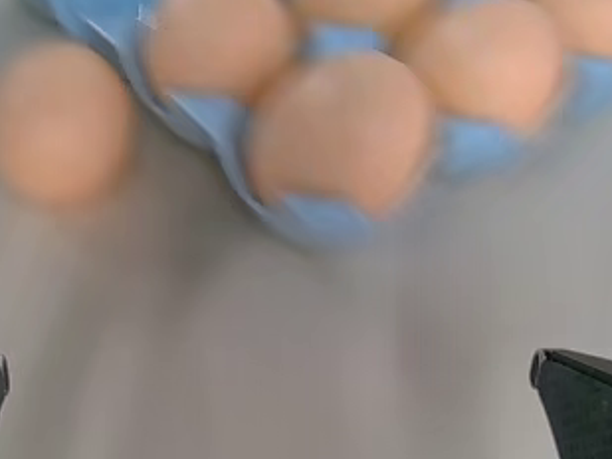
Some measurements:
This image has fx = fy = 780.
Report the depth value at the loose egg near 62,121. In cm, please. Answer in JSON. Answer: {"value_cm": 19.9}
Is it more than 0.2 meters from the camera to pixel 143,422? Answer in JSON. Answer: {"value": false}
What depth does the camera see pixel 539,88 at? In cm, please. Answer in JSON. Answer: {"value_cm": 21.0}
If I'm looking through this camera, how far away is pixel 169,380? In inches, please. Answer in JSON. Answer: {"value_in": 7.2}
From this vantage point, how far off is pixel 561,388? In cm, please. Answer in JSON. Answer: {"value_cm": 10.0}
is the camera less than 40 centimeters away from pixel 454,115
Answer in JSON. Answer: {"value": true}
